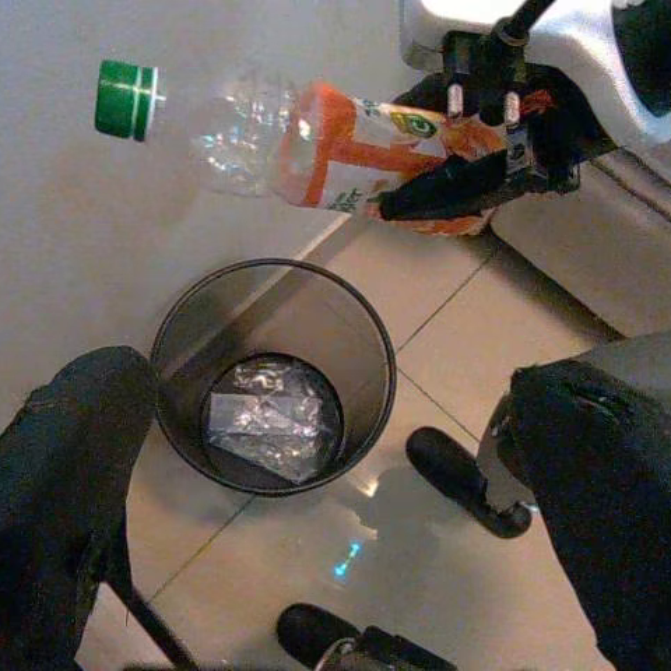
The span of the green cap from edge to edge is 21mm.
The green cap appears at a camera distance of 216mm.
